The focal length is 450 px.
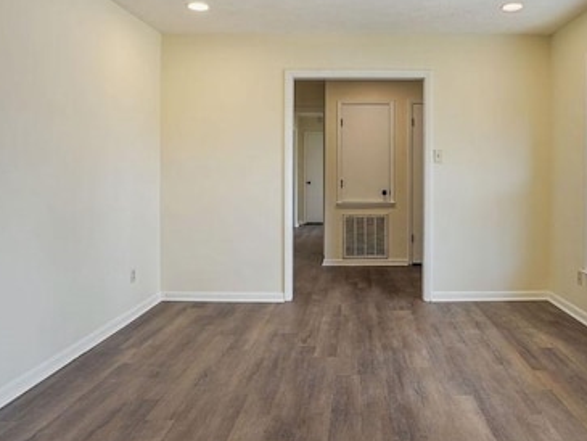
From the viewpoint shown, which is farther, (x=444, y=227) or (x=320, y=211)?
(x=320, y=211)

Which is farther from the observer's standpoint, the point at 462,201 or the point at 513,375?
the point at 462,201

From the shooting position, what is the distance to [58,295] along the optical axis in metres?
3.00

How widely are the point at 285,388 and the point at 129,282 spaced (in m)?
1.85

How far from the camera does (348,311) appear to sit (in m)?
3.90

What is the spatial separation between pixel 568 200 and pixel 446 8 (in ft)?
6.24

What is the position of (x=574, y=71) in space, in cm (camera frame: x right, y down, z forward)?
(232, -122, 329)

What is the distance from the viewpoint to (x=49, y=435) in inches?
90.0

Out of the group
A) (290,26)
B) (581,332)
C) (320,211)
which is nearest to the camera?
(581,332)

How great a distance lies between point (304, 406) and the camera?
2352 mm

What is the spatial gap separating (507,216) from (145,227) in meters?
3.22

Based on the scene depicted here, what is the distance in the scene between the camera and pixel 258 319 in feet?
12.4

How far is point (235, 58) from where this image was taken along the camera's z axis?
4071 mm

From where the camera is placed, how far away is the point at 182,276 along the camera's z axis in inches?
172

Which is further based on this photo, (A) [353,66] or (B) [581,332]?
(A) [353,66]

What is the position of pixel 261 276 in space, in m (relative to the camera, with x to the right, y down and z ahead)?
(-0.26, 0.50, 4.26)

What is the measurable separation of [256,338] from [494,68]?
3.08 m

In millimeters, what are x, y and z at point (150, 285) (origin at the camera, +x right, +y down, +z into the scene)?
(-1211, 552, 4207)

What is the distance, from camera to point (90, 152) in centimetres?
326

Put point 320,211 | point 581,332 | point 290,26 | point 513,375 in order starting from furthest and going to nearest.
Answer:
point 320,211
point 290,26
point 581,332
point 513,375

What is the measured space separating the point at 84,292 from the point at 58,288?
0.27 m

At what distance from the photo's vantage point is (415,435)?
202 cm

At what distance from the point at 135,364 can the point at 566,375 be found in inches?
102
